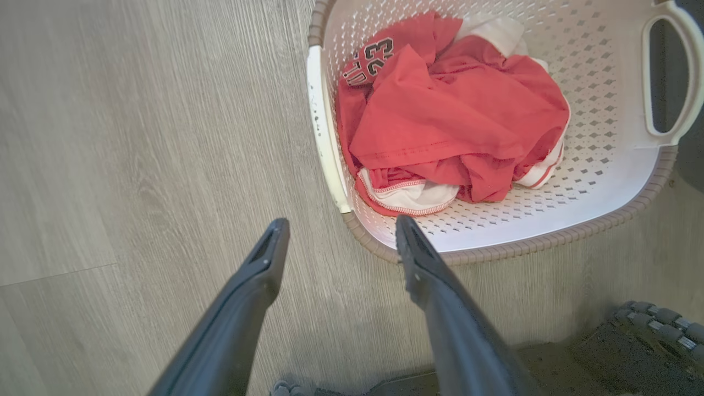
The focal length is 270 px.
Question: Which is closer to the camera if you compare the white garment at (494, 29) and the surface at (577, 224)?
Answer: surface at (577, 224)

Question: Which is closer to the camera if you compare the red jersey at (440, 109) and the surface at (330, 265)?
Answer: red jersey at (440, 109)

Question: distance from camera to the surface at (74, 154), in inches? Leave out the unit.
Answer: 13.0

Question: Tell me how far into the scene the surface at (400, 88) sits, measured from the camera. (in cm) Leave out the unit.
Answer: 25.4

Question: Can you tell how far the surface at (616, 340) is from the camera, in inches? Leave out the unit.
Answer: 13.7

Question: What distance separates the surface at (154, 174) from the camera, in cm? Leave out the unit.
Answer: 33.4

